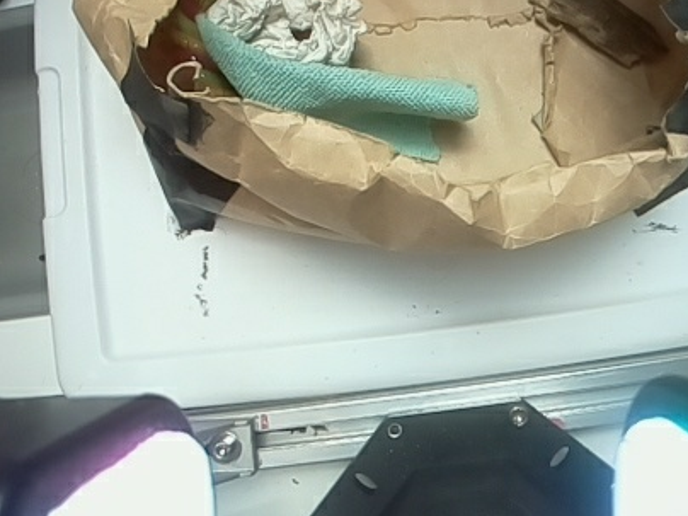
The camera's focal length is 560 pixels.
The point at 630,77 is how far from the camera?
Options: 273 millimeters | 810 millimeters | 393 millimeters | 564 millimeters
273 millimeters
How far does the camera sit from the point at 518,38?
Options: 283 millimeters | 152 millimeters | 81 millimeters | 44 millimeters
283 millimeters
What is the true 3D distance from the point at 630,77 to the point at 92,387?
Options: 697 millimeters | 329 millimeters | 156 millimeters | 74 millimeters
329 millimeters
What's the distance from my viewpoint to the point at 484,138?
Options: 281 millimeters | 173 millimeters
281 millimeters
